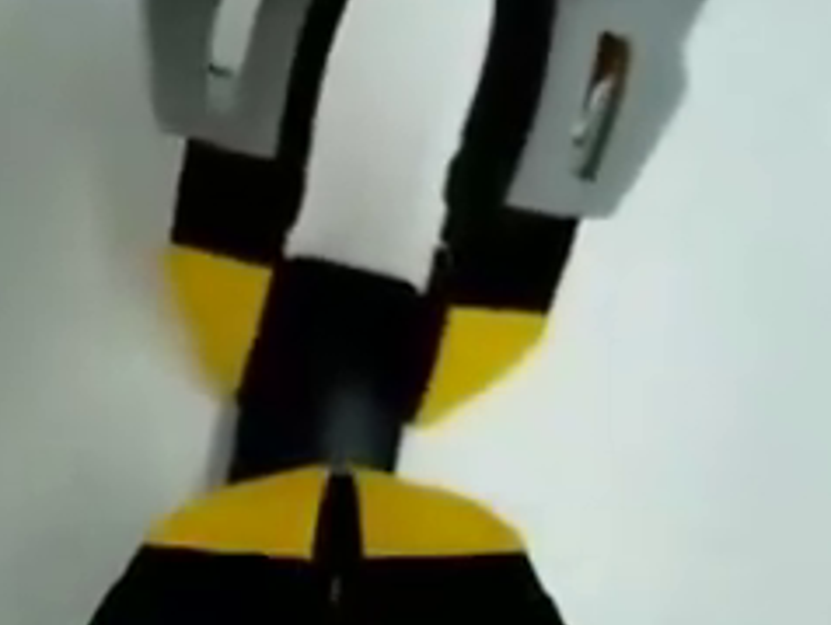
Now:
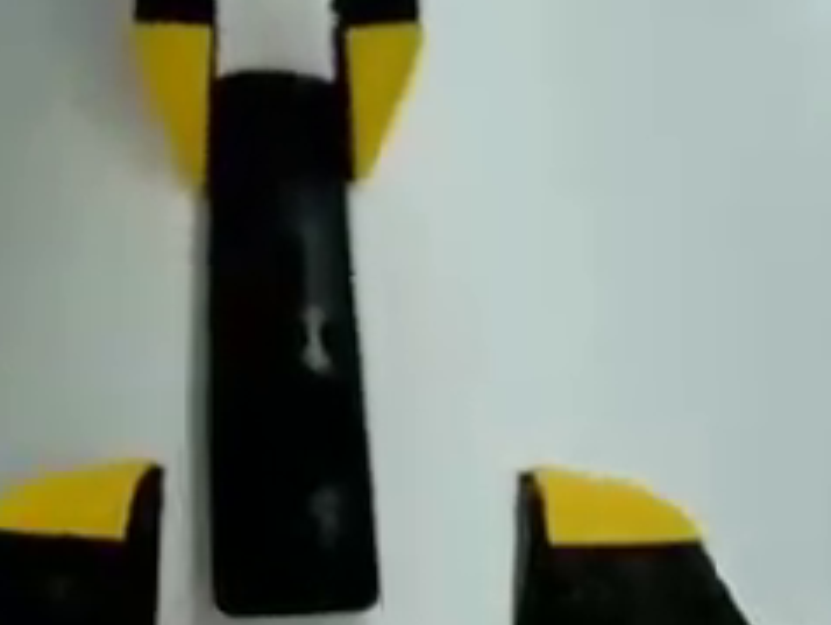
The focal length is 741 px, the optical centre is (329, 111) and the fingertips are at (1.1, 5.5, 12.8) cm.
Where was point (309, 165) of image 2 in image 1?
[366, 371]
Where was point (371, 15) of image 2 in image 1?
[491, 297]
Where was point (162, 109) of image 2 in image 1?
[191, 313]
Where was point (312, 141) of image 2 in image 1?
[378, 349]
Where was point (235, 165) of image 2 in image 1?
[278, 367]
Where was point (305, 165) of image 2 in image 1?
[362, 369]
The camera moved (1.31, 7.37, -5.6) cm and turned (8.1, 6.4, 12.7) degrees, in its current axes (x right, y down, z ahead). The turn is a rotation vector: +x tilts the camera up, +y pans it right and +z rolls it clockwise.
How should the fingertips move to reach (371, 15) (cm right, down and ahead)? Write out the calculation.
In image 1: (491, 297)
Lens distortion: small
With the camera's turn undone = (491, 297) rotated by (-8.1, -6.4, -12.7) degrees = (461, 374)
Parallax in y = 374 - 15 = 359 px
Pixels from centre = 374 - 111 = 263 px
Depth = (focal length · move down - pixels from centre · move ahead) / parallax = (741 · 7.37 - 263 · (-5.6)) / 359 = (5461.17 - (-1472.8)) / 359 = 6933.97 / 359 = 19.3 cm
Right of the camera = (x - centre x) · depth / focal length = (371 - 329) · 19.3 / 741 = 1.1 cm
Down from the camera = (y - centre y) · depth / focal length = (15 - 111) · 19.3 / 741 = -2.5 cm
Offset = (right, down, depth) - fingertips = (1.1, -2.5, 19.3) - (1.1, 5.5, 12.8) = (0.0, -8.0, 6.5) cm
Between the fingers? no
